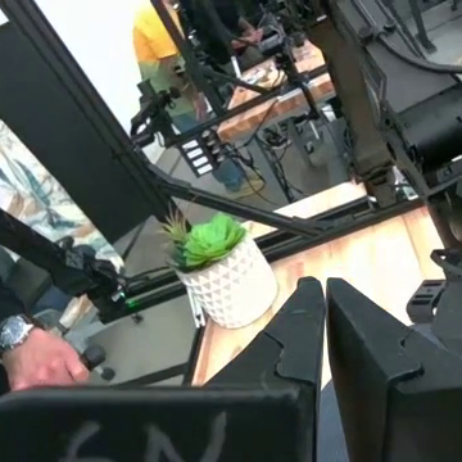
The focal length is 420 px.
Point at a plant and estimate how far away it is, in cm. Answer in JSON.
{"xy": [204, 244], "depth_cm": 62.7}
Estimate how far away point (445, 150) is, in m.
0.305
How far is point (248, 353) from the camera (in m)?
0.066
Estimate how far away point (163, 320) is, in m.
2.387
